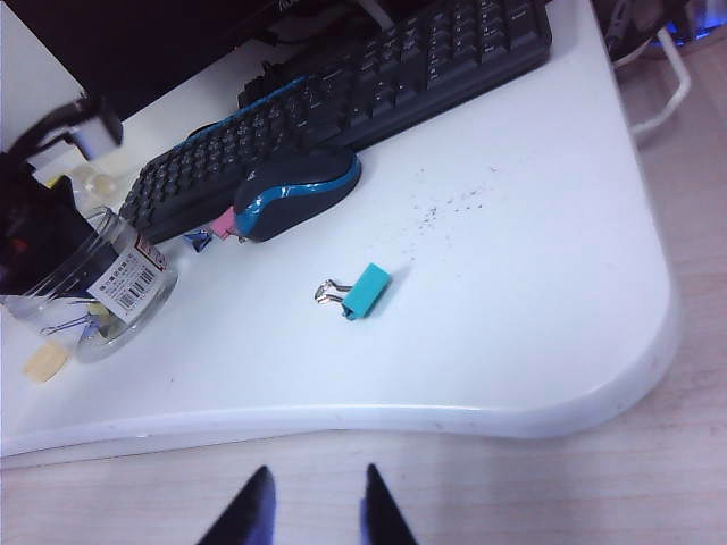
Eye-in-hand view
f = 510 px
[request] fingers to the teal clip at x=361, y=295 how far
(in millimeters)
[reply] 147
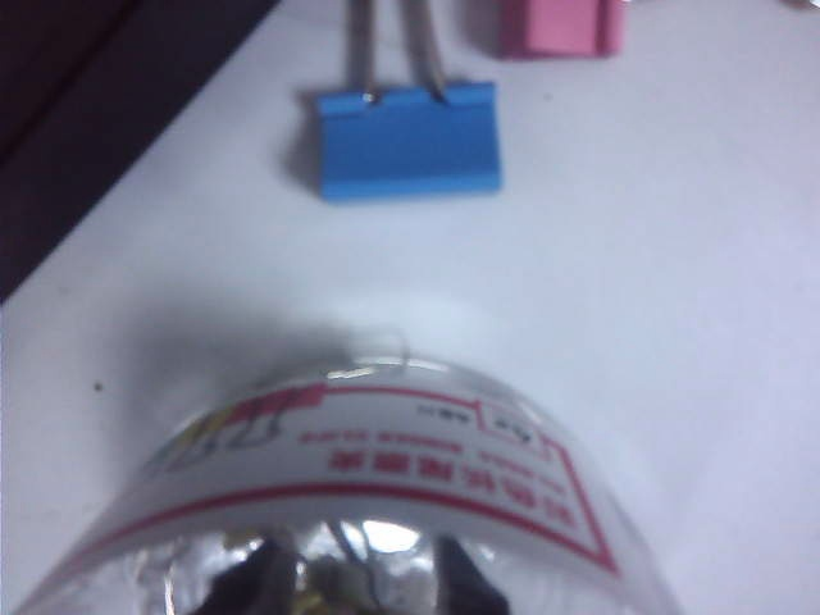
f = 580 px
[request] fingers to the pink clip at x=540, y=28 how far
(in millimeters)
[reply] 80
